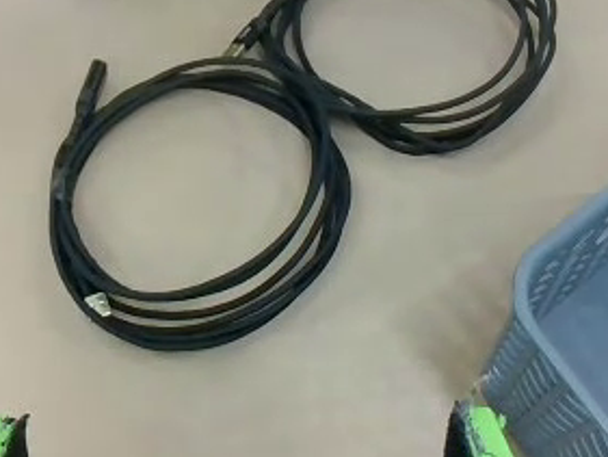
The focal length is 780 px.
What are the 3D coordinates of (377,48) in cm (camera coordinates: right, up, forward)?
(4.6, 10.9, 47.0)

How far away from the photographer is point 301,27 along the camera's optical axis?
47.7cm

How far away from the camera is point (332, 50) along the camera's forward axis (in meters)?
0.470

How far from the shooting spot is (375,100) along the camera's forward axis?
455 mm

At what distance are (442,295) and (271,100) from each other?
149 mm

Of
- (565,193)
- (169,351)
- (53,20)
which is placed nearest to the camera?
(169,351)

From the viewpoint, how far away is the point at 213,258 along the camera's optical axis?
418 mm

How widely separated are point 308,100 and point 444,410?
0.187 metres

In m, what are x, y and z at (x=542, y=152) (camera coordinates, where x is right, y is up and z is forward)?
(0.138, 0.043, 0.440)

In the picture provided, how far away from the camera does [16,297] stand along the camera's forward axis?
0.411m

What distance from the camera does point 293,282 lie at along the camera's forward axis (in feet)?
1.307

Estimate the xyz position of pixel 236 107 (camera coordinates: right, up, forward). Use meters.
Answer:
(-0.039, 0.071, 0.456)

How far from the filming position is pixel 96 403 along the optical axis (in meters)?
0.387

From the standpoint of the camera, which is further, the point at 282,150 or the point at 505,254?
the point at 282,150

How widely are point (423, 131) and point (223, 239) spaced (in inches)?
5.11

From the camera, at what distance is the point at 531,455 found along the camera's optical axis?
36.7 centimetres

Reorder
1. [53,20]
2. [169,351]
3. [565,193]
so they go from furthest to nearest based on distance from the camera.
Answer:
[53,20] → [565,193] → [169,351]

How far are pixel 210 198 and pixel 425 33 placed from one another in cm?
17.0

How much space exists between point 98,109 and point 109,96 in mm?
11

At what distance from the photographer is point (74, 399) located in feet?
1.273

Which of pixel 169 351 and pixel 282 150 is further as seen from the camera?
pixel 282 150

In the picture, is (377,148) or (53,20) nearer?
(377,148)

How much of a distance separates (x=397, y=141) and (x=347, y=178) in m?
0.039
